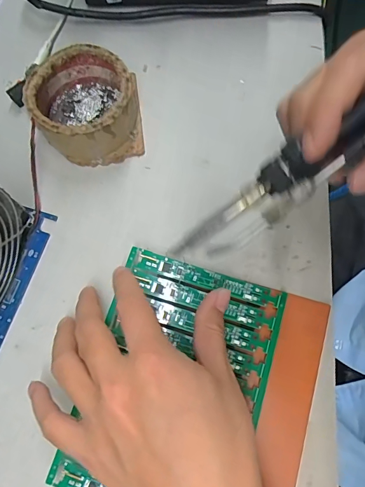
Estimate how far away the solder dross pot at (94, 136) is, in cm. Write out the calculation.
Opposite edges: (84, 43), (84, 166)
Real size ≈ 10.3 cm
Apparent size = 166 − 43 = 123 px
Focal length ≈ 370 px
Depth = focal length × real size ÷ apparent size = 370 × 10.3 ÷ 123 = 31.0 cm
